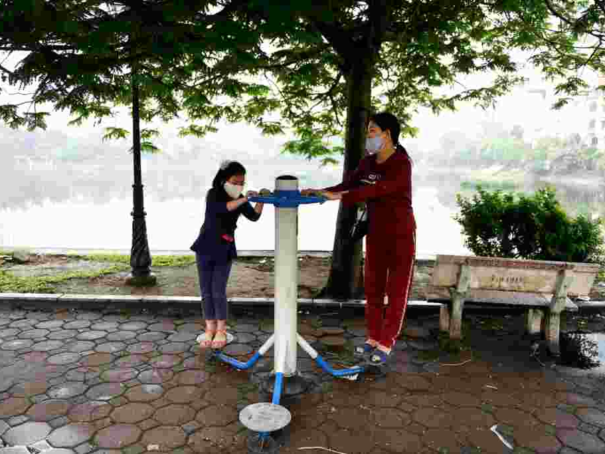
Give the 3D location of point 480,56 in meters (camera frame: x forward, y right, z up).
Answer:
(6.93, 2.45, 2.35)

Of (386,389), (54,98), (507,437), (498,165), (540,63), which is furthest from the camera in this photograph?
(498,165)

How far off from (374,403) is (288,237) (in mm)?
1343

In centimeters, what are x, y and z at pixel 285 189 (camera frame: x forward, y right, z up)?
(357, -12, 26)

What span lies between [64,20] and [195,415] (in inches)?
115

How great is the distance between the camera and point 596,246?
6.84 metres

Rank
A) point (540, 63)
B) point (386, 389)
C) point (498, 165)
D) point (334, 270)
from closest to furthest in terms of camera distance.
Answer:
point (386, 389)
point (334, 270)
point (540, 63)
point (498, 165)

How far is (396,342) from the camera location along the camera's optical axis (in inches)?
189

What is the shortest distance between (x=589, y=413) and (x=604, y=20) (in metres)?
4.10

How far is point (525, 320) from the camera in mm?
5399

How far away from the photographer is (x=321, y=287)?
6.91m

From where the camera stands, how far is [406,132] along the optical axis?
8.19 metres

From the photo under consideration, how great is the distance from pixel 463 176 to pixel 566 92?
50126 mm

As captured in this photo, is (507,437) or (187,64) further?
(187,64)

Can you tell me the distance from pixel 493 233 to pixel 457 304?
2286 millimetres

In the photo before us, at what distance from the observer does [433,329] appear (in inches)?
202

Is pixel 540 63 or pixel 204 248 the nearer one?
pixel 204 248

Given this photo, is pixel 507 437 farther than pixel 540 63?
No

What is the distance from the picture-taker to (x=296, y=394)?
12.2 feet

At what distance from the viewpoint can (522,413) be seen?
3524 mm

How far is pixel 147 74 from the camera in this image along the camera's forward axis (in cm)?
459

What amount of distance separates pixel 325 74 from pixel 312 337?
4053mm

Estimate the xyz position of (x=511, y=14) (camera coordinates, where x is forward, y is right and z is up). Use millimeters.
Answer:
(7194, 2993, 3039)
